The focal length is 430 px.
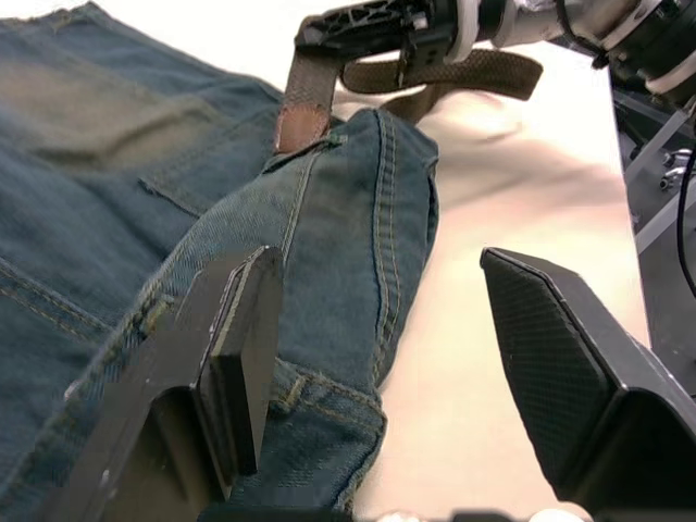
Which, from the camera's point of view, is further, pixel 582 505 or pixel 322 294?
pixel 322 294

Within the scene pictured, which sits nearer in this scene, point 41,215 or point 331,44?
point 41,215

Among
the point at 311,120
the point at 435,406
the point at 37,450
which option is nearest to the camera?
the point at 37,450

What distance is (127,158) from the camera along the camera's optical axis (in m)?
0.237

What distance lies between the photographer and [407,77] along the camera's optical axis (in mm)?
322

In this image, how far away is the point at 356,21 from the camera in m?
0.277

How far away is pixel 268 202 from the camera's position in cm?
20.4

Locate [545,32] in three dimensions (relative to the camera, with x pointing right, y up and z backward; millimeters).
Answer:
(138, 156, -291)

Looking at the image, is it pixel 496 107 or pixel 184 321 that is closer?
pixel 184 321

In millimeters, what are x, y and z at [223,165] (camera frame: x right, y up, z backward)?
(-71, 56, -256)

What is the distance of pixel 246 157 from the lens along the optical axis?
10.52 inches

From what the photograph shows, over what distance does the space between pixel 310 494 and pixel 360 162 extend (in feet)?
0.551

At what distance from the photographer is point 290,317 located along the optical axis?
173mm

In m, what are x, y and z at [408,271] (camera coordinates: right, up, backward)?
(0.032, -0.005, -0.213)

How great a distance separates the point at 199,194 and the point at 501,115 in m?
0.260

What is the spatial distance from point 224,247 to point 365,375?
0.073m

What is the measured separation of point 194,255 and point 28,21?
11.87 inches

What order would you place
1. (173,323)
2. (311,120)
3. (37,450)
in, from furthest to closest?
1. (311,120)
2. (37,450)
3. (173,323)

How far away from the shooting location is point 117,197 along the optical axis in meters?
0.212

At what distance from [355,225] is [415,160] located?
6.7 centimetres

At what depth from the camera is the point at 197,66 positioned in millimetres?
327

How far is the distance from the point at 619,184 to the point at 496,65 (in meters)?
0.133

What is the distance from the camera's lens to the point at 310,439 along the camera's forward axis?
0.143m
